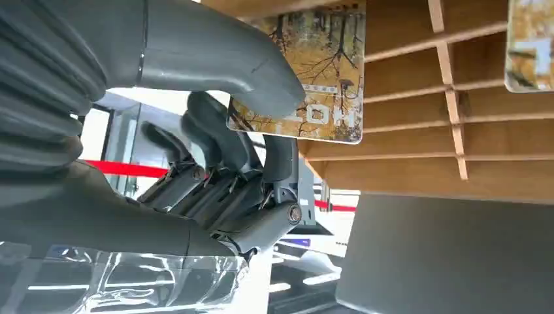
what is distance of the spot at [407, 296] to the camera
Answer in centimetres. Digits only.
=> 23.1
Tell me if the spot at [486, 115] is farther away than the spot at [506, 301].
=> No
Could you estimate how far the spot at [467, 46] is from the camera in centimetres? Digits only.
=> 12.6
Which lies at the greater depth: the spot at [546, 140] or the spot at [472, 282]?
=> spot at [472, 282]
